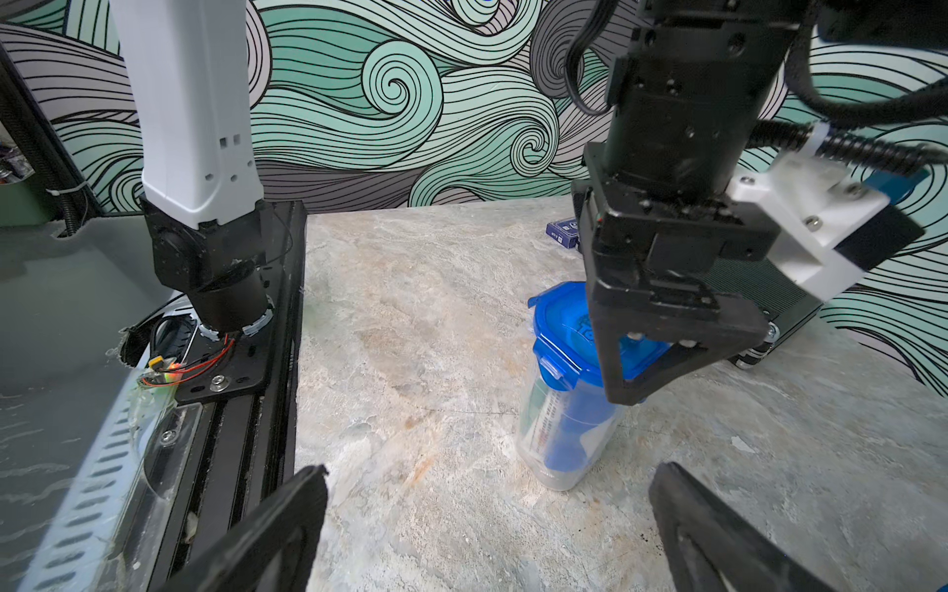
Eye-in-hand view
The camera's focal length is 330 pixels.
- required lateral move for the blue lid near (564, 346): Right
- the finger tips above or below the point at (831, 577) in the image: Above
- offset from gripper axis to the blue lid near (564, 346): Right 1.9 in and down 1.2 in
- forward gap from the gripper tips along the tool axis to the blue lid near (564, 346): 4.1 in
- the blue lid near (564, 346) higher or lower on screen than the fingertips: Higher
